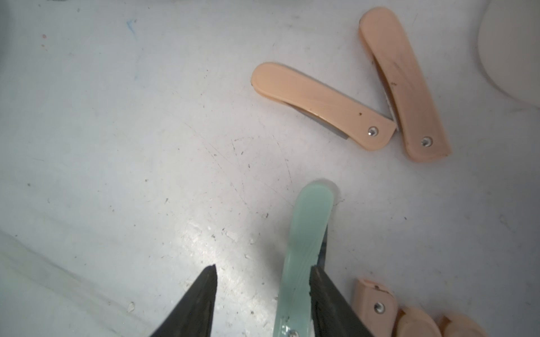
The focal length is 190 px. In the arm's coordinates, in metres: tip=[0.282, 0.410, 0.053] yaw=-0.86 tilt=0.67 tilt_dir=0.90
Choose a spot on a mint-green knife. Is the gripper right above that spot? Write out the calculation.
Mint-green knife: at (314, 204)
Where the gripper would land: (271, 259)
Error right in the picture ≈ 0.029 m
Error up in the picture ≈ 0.033 m
Picture right, in the arm's axes = (cos(yaw), sin(yaw)) = (cos(-0.86), sin(-0.86)) = (0.652, -0.758)
Picture up, in the arm's axes = (-sin(yaw), cos(yaw)) = (0.758, 0.652)
Move = error right × picture right + error up × picture up = 0.029 × (0.652, -0.758) + 0.033 × (0.758, 0.652) = (0.044, 0.000) m
Target = tip + move = (0.282, 0.410) + (0.044, 0.000) = (0.326, 0.410) m
Length of the move = √(0.044² + 0.000²) = 0.044 m
Lined up (within 0.02 m)? 0.044 ≥ 0.02, so no
